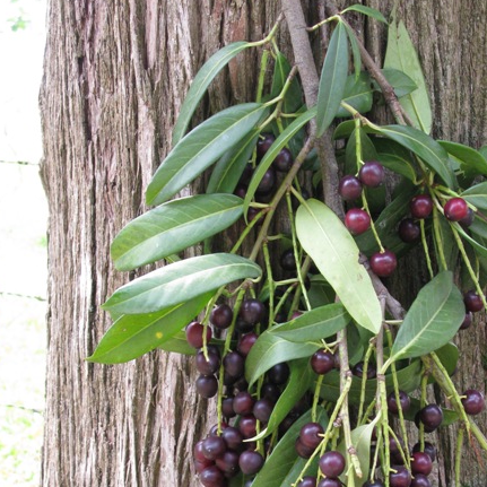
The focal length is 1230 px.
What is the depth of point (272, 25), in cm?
82.9
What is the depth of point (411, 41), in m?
0.866
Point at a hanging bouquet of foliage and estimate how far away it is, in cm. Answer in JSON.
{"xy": [329, 329], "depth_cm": 74.6}
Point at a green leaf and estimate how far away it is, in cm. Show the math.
Location: (180, 283)
Edge pixels: (102, 306), (257, 264)
Size in pixels = √((257 − 102)² + (306 − 264)²) = 161 px
True size ≈ 9.6 cm
Depth = focal length × true size / size in pixels = 1230 × 9.6 / 161 = 73.3 cm
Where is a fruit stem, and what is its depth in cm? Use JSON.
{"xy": [477, 284], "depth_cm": 79.3}
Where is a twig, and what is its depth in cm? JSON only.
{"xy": [309, 78], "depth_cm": 80.2}
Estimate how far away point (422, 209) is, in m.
0.800
